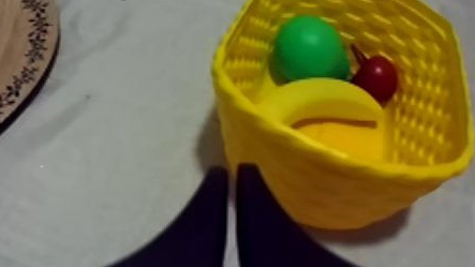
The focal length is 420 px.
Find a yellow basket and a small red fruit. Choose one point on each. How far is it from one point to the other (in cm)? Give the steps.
Yellow basket: pixel (338, 191), depth: about 23.2 cm
Small red fruit: pixel (375, 76), depth: about 37.2 cm
Gap across the image: about 9.5 cm
Depth gap = 37.2 - 23.2 = 14.0 cm
Total distance = sqrt(gap across the image^2 + depth gap^2) = sqrt(9.5^2 + 14.0^2) = 16.9 cm
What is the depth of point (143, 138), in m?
0.317
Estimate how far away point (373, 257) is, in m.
0.282
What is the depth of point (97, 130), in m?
0.312
